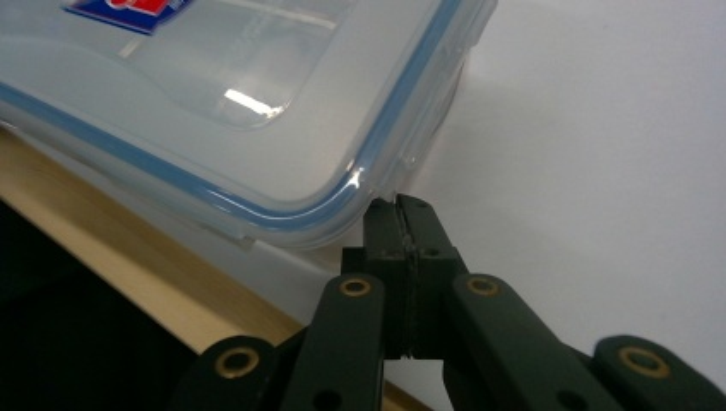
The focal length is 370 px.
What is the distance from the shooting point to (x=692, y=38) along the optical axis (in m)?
0.162

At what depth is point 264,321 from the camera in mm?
150

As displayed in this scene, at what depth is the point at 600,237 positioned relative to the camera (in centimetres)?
13.8

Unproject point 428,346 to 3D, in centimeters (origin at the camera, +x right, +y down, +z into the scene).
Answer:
(1.4, 3.0, 7.8)

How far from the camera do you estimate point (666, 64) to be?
0.159 metres

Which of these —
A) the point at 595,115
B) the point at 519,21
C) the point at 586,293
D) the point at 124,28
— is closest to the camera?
the point at 586,293

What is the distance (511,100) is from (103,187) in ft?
0.658

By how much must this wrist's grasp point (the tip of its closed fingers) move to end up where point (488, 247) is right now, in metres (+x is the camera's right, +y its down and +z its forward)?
(0.040, 0.010, 0.030)

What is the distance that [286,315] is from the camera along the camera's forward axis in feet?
0.482

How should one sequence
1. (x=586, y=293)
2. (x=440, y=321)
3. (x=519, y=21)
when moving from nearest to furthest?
(x=440, y=321)
(x=586, y=293)
(x=519, y=21)

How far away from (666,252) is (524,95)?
0.270 ft

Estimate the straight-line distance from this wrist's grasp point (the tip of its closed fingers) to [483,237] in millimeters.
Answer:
50

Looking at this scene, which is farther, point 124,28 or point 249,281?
point 124,28

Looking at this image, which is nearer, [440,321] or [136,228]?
[440,321]

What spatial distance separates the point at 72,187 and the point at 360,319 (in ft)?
0.640

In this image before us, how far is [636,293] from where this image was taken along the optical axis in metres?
0.129

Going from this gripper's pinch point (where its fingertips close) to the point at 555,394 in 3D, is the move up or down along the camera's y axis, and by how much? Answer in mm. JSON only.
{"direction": "down", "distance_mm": 17}

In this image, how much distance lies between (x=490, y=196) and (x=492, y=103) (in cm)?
4.5

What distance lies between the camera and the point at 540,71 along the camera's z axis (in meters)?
0.168

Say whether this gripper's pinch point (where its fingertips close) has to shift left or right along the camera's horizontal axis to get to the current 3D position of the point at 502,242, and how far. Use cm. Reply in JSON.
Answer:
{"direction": "right", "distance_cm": 4.5}

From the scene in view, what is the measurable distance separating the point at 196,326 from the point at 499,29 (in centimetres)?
19.4

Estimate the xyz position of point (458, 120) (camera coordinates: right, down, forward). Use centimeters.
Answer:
(4.3, -3.8, 16.6)

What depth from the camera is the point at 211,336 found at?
152 mm

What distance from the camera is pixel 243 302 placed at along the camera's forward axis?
154mm

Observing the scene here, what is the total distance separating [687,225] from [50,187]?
0.934 feet

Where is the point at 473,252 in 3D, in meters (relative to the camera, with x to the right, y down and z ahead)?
(0.043, 0.018, 0.143)

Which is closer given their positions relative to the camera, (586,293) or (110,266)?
(586,293)
